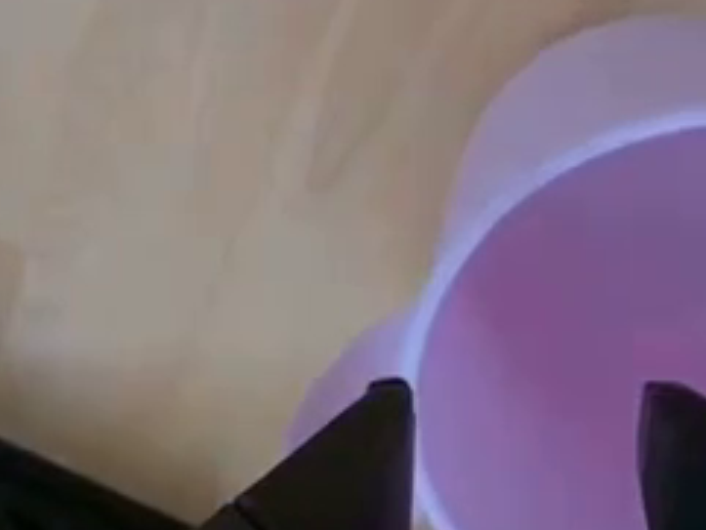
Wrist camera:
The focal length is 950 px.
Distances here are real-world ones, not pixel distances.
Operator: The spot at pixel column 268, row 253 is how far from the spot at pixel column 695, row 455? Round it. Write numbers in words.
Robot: Sixteen centimetres.
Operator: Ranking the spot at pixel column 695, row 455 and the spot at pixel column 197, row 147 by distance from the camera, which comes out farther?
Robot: The spot at pixel column 197, row 147.
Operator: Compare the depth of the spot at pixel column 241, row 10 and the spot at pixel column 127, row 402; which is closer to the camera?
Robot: The spot at pixel column 241, row 10.
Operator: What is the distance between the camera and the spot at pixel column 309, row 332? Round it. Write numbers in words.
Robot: Twenty-four centimetres.
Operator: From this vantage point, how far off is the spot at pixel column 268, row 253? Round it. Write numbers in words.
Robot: Twenty-three centimetres.
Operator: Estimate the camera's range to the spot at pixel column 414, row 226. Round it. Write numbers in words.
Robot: Twenty-two centimetres.
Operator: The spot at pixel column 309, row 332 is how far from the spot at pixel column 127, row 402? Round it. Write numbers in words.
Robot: Six centimetres.
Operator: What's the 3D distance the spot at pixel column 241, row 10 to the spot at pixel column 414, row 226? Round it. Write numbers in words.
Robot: Six centimetres.
